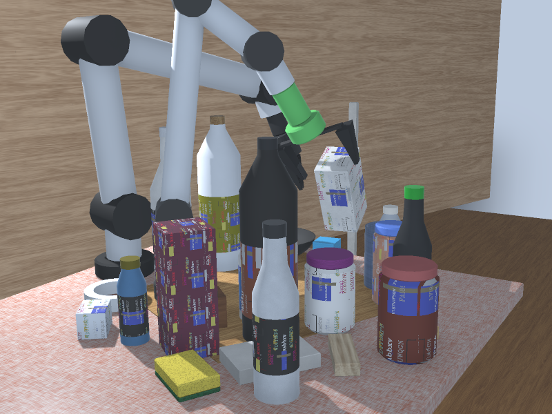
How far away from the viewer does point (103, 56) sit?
~121.1 cm

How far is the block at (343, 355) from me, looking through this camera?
~94.2 cm

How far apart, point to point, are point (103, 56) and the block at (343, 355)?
~68.4 cm

